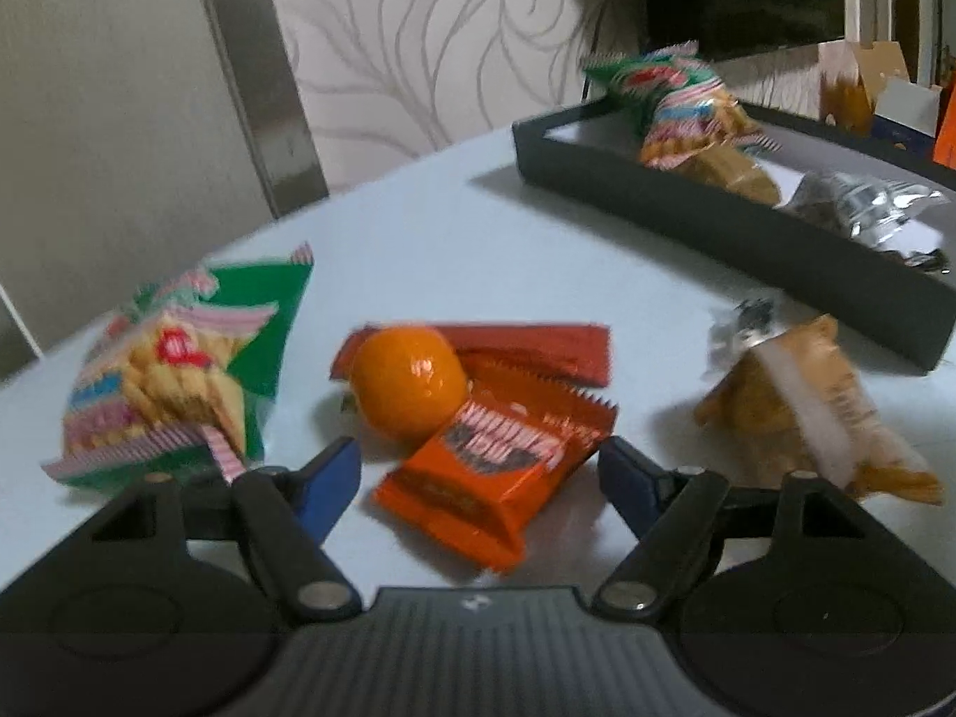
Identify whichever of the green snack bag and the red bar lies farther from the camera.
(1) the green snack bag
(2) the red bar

2

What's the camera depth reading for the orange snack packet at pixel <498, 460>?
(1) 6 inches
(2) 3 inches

1

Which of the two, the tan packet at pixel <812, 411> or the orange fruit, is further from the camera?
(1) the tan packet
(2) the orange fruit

2

